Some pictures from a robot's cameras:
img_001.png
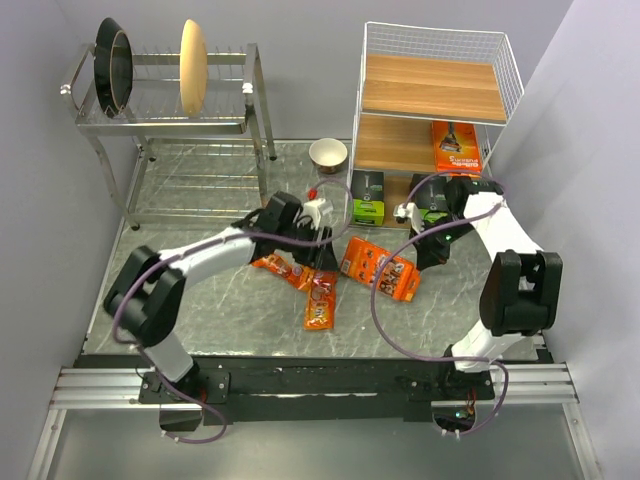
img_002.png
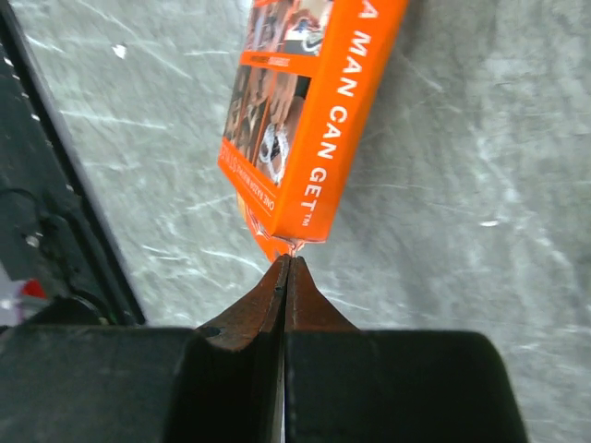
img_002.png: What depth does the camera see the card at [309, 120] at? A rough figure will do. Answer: 12 centimeters
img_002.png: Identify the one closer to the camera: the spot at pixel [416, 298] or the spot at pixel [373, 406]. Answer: The spot at pixel [373, 406]
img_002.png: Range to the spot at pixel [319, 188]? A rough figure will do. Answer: 13 centimeters
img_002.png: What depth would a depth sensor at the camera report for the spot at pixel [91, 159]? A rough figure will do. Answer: 28 centimeters
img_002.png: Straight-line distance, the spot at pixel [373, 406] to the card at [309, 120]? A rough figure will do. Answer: 10 centimeters
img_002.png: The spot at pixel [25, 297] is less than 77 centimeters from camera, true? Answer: Yes
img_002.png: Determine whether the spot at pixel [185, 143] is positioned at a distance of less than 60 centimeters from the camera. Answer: Yes
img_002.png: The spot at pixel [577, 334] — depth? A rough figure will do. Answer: 23 centimeters
